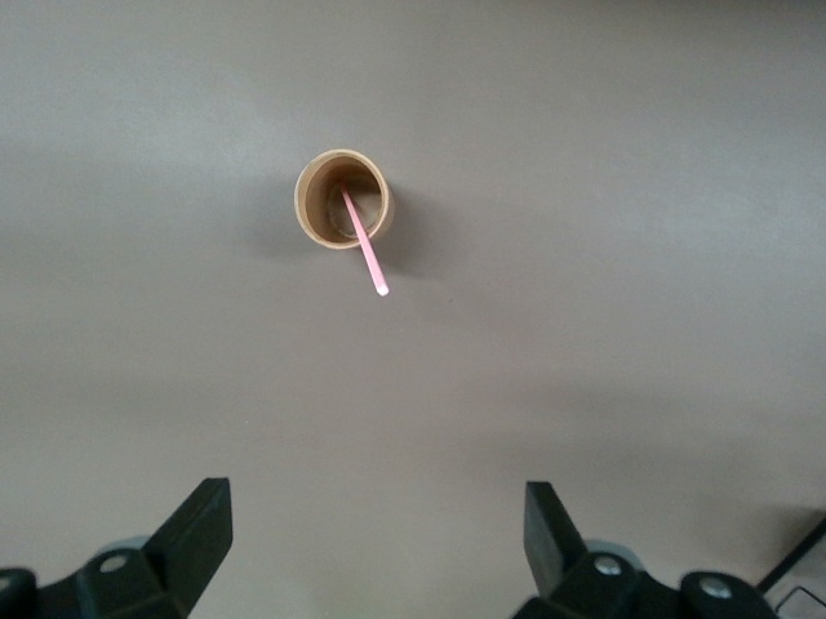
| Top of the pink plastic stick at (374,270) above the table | 20.9 centimetres |
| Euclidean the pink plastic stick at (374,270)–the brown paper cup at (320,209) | 15.8 centimetres |
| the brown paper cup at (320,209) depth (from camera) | 49.3 centimetres |
